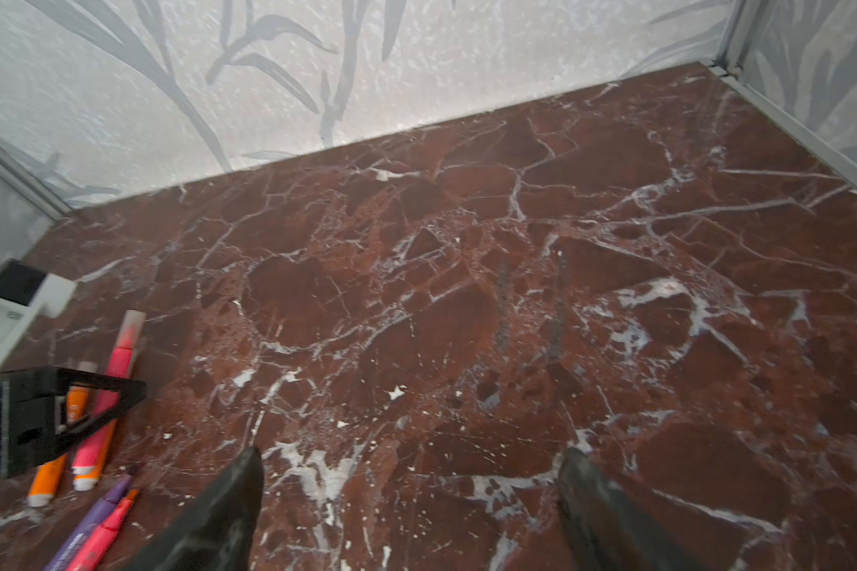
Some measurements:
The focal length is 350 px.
- Would you say the gripper sits to the left of the capped red-pink pen at column 114, row 380? Reply YES or NO.
= NO
- Taking the capped red-pink pen at column 114, row 380 as the starting point, is the uncapped red-pink pen at column 108, row 522 up or down in the frame?
= down
- Which horizontal direction should the uncapped red-pink pen at column 108, row 522 be moved so that it is in the centre of the image, not off to one side?
= right
